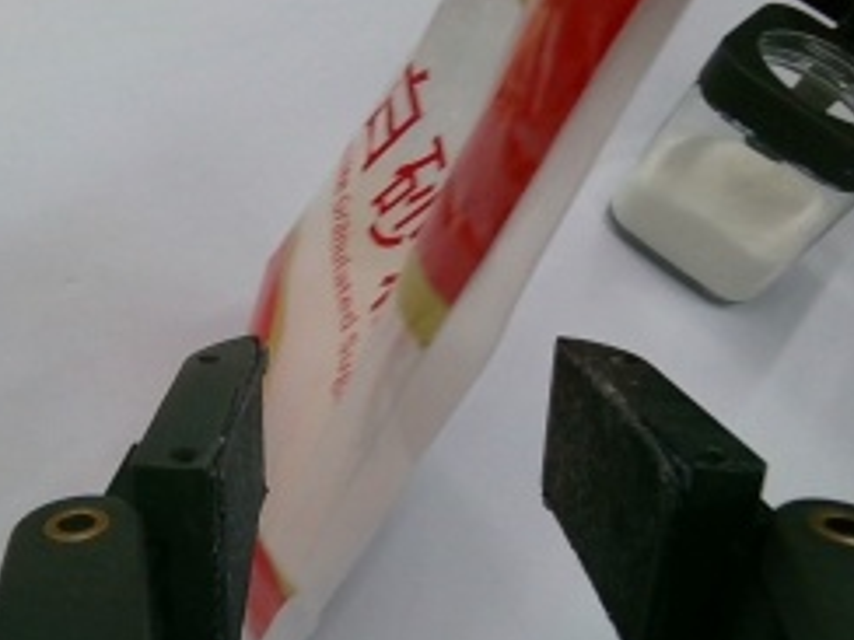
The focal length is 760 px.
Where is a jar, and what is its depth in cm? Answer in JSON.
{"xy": [799, 120], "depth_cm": 25.0}
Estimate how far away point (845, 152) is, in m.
0.246
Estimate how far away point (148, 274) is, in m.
0.251
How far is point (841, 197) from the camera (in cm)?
25.8
